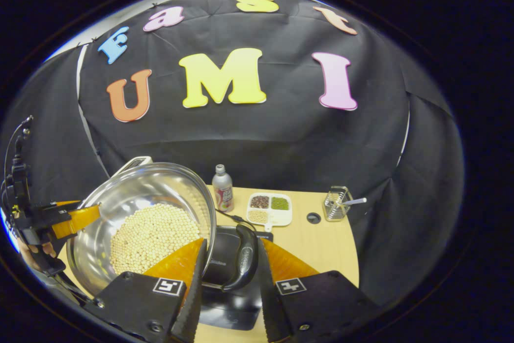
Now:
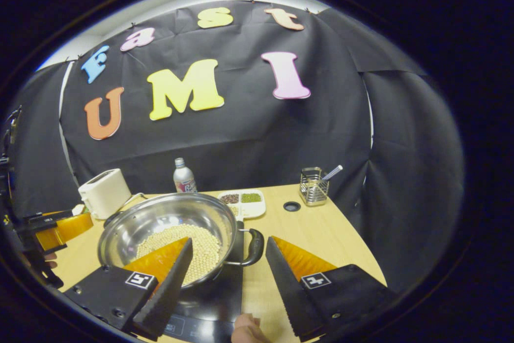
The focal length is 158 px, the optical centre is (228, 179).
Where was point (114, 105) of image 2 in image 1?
[141, 88]
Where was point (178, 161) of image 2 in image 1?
[219, 169]
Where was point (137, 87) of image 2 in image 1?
[167, 71]
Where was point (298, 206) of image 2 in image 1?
[318, 218]
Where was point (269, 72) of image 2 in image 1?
[319, 74]
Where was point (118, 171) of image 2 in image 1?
[149, 158]
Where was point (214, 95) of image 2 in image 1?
[255, 89]
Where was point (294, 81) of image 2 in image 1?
[343, 89]
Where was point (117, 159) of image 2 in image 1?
[145, 142]
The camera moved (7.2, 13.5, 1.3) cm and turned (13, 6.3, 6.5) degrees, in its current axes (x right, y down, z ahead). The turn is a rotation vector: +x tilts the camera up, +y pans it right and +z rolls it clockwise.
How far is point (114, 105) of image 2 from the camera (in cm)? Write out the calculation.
In image 1: (141, 88)
Lens distortion: too large to triangulate
Depth by eye ≈ 60.1 cm
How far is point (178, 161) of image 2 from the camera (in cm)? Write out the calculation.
In image 1: (219, 169)
Lens distortion: small
Corrected for the turn = (219, 169) rotated by (-13, -6.3, -6.5) degrees = (202, 207)
Disparity in y = 207 − 161 = 46 px
Pixels from centre = 207 − 179 = 28 px
Depth = (focal length × move down − pixels from centre × move ahead) / disparity = (158 × 13.5 − 28 × 1.3) / 46 = (2133 − 36.4) / 46 = 2096.6 / 46 = 45.6 cm
